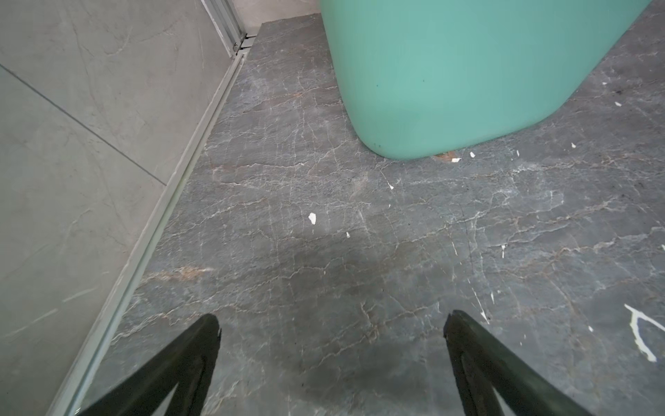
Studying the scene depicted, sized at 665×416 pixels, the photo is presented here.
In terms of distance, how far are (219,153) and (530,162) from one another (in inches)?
11.61

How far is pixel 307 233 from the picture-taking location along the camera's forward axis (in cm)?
19.4

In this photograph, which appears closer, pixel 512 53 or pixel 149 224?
pixel 512 53

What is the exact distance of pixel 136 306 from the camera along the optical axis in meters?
0.194

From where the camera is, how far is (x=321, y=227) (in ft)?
0.635

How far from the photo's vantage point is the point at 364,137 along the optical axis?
7.72 inches

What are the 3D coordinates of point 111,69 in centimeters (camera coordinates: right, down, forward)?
(-24.4, -13.2, 25.5)

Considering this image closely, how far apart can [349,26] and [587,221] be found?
0.194 m

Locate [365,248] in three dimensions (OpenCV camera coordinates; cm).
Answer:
(2.5, 3.6, 17.9)

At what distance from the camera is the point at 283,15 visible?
0.392 m

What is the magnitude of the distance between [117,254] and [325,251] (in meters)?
0.255

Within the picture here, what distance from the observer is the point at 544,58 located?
0.136m

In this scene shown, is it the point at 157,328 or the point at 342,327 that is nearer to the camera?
the point at 342,327

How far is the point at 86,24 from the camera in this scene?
0.768 ft

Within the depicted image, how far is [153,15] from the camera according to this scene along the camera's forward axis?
29.8 centimetres

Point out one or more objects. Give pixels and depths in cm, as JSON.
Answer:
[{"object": "green bin", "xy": [468, 72], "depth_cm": 13.2}]

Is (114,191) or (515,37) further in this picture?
(114,191)

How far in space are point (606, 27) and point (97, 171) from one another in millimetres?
425
